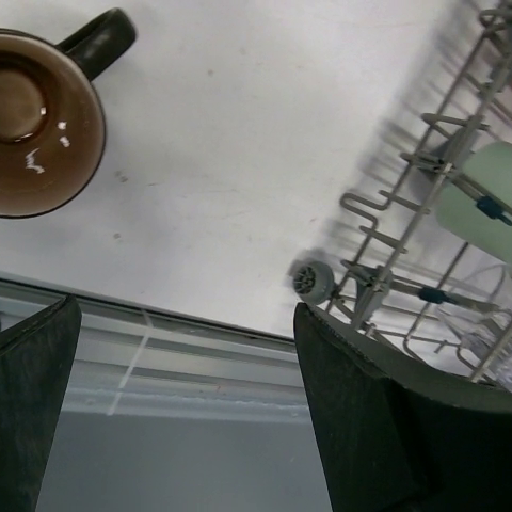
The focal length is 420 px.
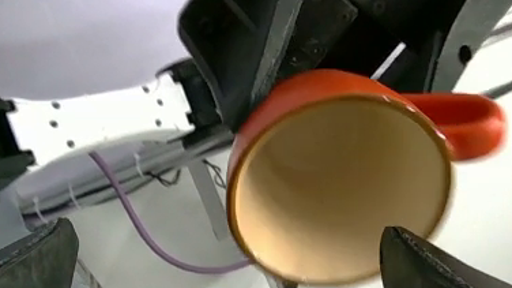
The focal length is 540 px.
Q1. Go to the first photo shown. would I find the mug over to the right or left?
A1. left

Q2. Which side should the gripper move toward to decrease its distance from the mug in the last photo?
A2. right

